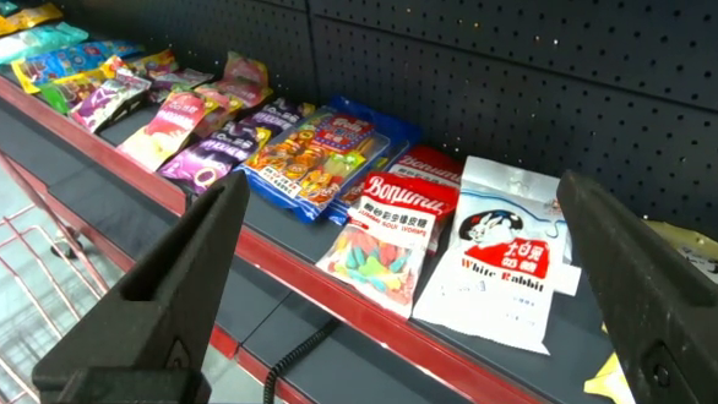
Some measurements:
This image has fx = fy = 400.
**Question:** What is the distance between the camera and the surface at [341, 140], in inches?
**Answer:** About 24.3 in.

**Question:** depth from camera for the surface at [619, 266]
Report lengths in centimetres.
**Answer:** Close to 9.3 cm.

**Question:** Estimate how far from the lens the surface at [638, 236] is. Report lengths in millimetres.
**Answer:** Approximately 95 mm.

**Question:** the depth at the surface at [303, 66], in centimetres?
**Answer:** 72.7 cm.

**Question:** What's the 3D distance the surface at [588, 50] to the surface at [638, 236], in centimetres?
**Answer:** Straight line: 43.9 cm.

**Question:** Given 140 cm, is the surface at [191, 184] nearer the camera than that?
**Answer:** yep

